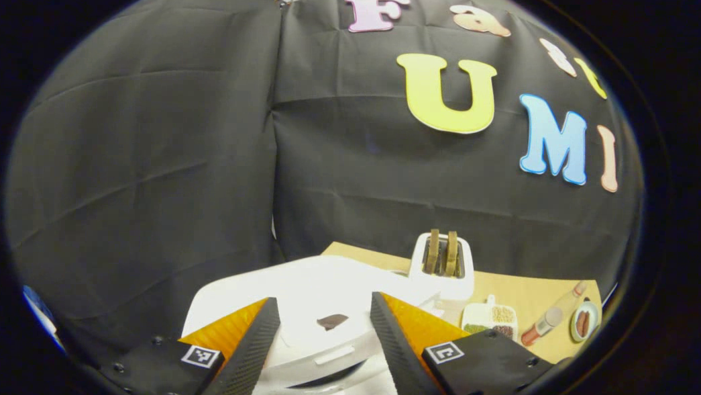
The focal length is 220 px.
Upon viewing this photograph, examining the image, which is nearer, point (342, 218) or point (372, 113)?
point (372, 113)

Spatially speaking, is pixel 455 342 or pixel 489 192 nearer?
pixel 455 342

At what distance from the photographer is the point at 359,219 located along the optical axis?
82.5cm

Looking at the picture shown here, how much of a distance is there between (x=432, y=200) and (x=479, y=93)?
462 millimetres

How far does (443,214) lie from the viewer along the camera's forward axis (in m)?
0.701

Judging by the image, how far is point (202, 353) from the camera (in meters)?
0.051

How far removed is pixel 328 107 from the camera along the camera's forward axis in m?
0.761

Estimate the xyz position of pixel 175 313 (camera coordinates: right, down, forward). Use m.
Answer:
(-0.709, 0.550, 0.537)

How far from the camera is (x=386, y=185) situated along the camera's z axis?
75.2 cm

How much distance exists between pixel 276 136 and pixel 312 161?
22.7 centimetres

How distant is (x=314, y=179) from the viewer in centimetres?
85.3

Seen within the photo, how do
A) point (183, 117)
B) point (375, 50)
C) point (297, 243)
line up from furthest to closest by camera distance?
point (297, 243)
point (375, 50)
point (183, 117)

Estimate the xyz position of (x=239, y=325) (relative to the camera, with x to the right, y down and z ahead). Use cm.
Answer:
(-6.3, 8.6, 9.2)

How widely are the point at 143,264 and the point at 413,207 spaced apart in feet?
3.273

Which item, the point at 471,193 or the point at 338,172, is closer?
the point at 471,193

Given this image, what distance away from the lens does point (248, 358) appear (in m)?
0.066

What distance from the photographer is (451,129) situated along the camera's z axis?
0.620m

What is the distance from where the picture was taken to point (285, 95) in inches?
32.07

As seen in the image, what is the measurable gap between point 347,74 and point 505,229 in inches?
34.11

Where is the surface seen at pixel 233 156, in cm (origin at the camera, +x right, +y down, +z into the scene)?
(-45.6, -18.9, 74.4)

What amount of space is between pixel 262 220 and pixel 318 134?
1.673ft

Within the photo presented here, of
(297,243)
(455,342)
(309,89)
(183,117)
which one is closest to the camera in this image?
(455,342)

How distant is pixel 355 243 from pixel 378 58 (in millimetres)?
841
